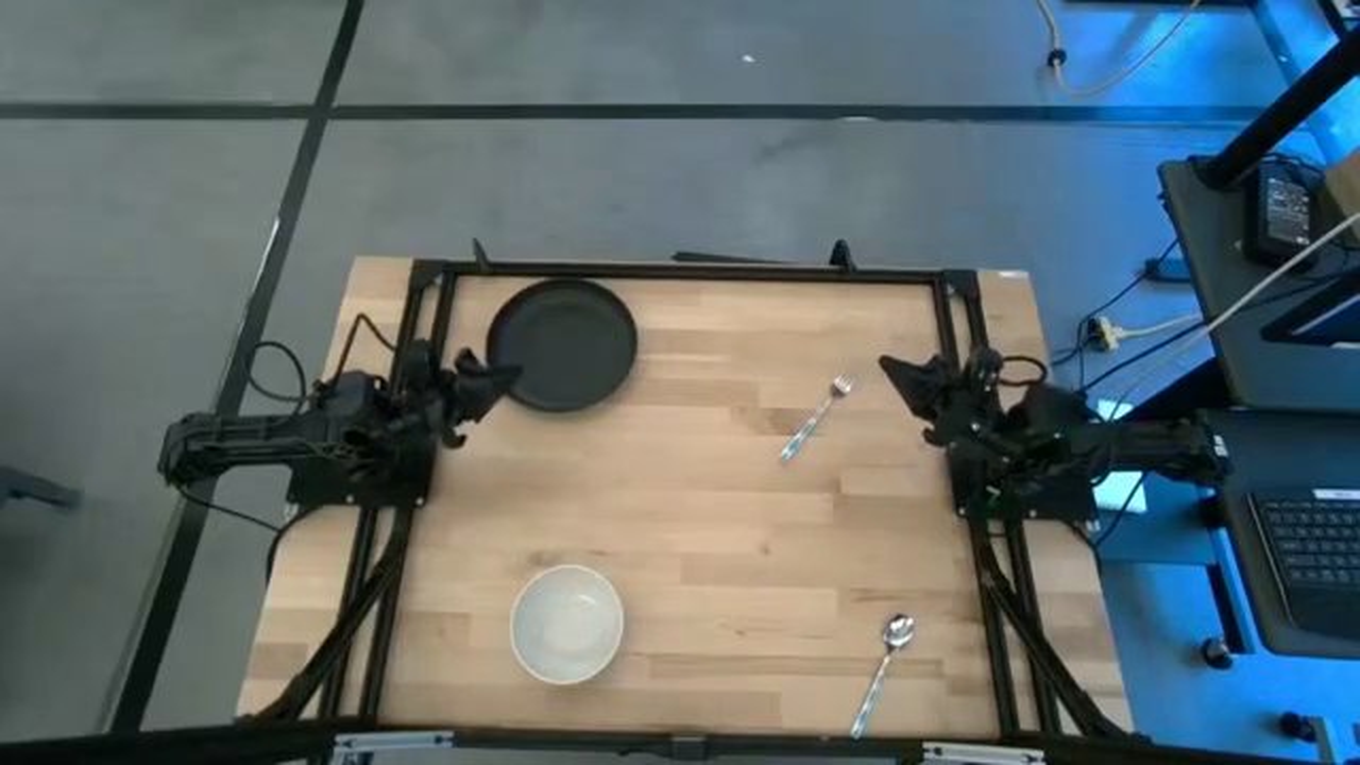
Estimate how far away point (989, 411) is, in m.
0.835
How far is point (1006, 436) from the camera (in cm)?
83.8
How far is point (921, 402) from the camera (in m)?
0.843
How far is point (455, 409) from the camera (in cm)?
82.1
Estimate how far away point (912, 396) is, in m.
0.850
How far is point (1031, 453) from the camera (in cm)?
86.6
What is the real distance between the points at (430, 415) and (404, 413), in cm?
9.0
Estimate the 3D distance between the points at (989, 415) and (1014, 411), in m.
0.031
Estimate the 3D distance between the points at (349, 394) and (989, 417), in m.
0.767
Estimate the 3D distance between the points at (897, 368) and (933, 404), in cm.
6.2
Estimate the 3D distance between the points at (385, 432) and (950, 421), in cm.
68.4
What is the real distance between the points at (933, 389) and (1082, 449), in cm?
21.4
